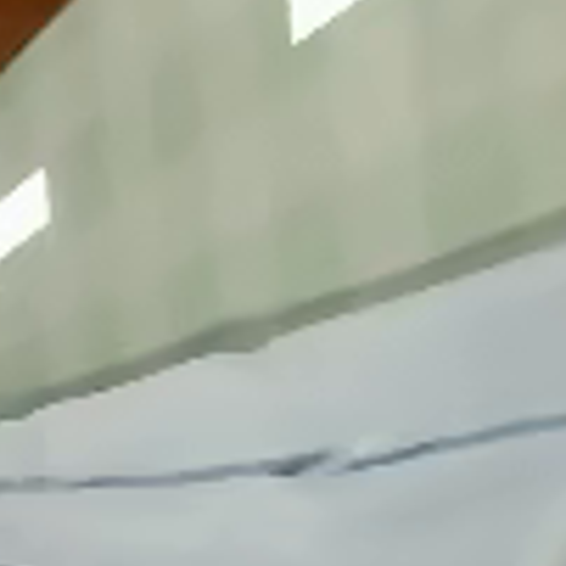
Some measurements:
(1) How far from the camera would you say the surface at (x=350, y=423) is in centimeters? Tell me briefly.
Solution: Roughly 41.1 centimeters.
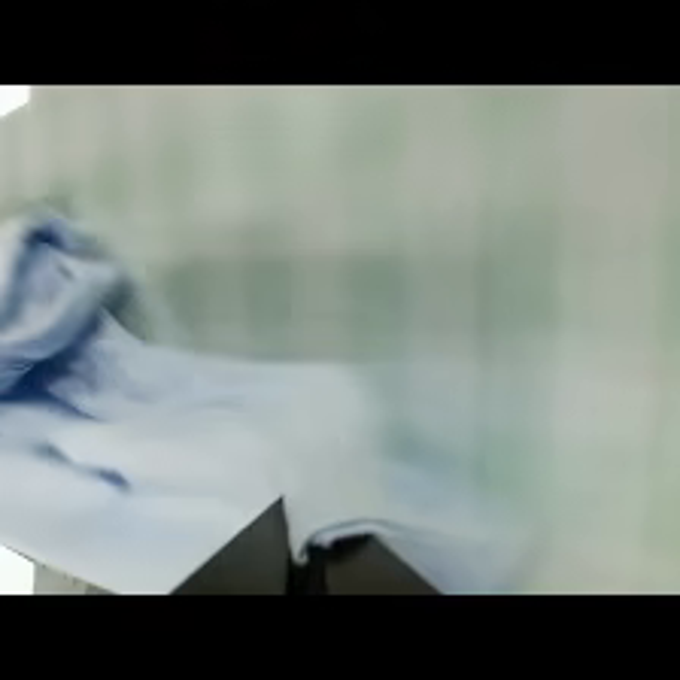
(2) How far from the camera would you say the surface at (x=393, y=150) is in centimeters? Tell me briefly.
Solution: Roughly 34.1 centimeters.
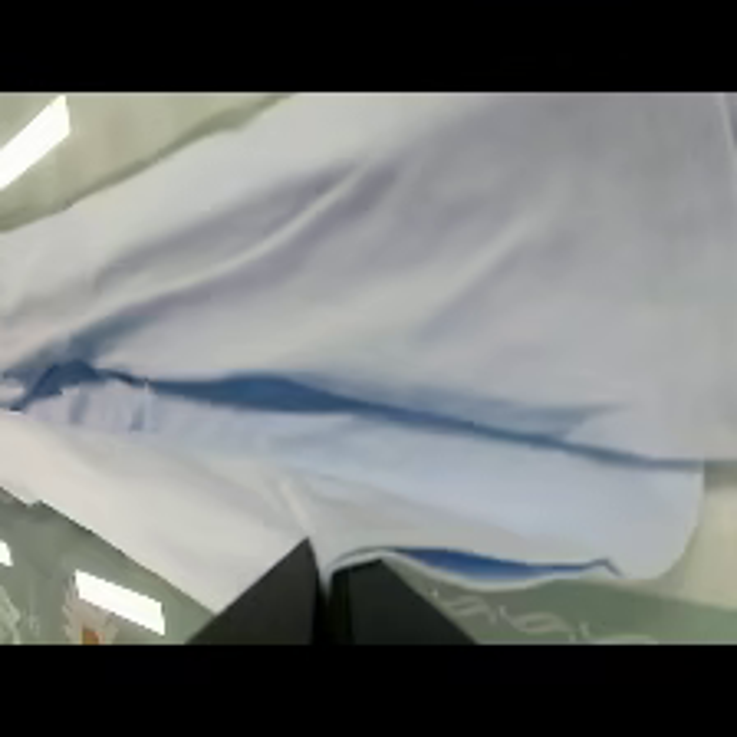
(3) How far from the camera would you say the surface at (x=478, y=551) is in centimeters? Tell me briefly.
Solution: Roughly 29.4 centimeters.
